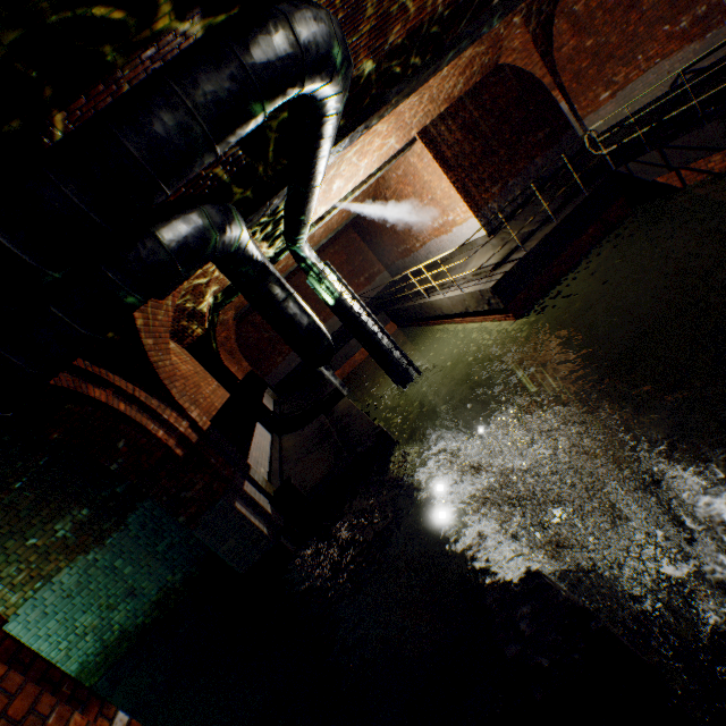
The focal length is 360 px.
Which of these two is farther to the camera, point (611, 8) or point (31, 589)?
point (611, 8)

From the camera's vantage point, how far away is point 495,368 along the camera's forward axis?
13219mm

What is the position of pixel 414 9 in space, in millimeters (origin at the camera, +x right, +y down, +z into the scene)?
(690, -4723, 4852)

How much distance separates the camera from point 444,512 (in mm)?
4836

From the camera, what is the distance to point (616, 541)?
7.58 meters

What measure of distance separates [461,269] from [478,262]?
42.9 inches

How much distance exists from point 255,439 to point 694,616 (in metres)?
8.70

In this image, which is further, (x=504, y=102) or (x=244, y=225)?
(x=504, y=102)

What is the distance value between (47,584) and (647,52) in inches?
684

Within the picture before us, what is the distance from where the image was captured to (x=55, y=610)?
549cm

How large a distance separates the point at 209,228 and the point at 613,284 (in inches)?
440

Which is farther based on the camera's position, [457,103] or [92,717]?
[457,103]

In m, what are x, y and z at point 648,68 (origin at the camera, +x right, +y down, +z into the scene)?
(7.74, -7.99, 9.85)

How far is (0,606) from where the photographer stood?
530cm

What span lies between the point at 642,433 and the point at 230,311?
13.6 meters

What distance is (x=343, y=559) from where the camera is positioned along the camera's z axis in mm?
4930

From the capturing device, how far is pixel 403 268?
63.1 ft

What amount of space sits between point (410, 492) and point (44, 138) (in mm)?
5105

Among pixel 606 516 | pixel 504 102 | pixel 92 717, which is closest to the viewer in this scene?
pixel 92 717

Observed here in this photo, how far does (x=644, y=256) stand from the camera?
10.6m

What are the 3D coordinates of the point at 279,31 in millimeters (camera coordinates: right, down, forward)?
(-606, -2412, 2639)

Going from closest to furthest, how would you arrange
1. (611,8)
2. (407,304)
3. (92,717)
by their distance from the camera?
(92,717), (611,8), (407,304)

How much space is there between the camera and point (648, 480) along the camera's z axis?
8.21 meters
